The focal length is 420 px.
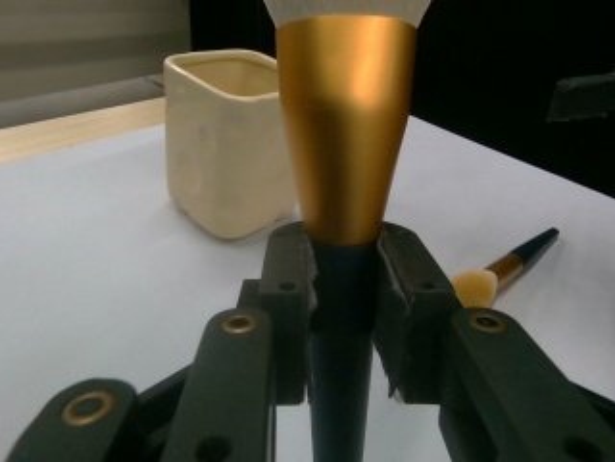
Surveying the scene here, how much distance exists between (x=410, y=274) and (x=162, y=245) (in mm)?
243

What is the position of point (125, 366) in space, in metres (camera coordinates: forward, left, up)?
(0.211, 0.093, -0.070)

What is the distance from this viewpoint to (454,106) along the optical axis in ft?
2.836

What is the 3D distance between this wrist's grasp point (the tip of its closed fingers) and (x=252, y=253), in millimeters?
189

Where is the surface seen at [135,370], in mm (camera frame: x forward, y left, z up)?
(211, 88, -71)

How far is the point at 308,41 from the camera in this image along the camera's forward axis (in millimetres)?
74

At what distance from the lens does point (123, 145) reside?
14.96 inches

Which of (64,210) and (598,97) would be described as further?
(64,210)

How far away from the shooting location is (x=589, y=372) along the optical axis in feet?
0.871

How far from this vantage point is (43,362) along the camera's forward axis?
0.670 ft

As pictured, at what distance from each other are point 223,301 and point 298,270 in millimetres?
192

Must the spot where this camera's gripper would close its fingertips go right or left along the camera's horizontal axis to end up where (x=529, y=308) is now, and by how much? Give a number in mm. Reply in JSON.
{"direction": "right", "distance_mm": 153}

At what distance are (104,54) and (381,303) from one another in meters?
1.619

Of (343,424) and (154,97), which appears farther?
(154,97)

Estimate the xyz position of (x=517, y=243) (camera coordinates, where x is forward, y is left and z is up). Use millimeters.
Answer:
(369, -185, -11)

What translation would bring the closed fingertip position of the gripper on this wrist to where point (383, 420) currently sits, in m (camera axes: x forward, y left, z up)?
(0.101, -0.031, -0.090)

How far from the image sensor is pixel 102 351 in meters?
0.215

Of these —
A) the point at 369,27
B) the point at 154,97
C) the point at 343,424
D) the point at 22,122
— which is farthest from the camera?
the point at 154,97

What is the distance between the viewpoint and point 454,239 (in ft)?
1.167

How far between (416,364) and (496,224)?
358mm

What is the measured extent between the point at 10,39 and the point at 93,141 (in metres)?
1.164

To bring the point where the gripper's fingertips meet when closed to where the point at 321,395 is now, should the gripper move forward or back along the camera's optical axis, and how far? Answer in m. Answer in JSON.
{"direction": "back", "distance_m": 0.021}

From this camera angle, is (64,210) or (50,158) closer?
(64,210)

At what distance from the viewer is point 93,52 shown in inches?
54.11

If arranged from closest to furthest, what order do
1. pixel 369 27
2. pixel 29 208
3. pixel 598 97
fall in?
pixel 369 27, pixel 598 97, pixel 29 208

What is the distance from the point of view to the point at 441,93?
0.872 metres

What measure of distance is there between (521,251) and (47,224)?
35.2cm
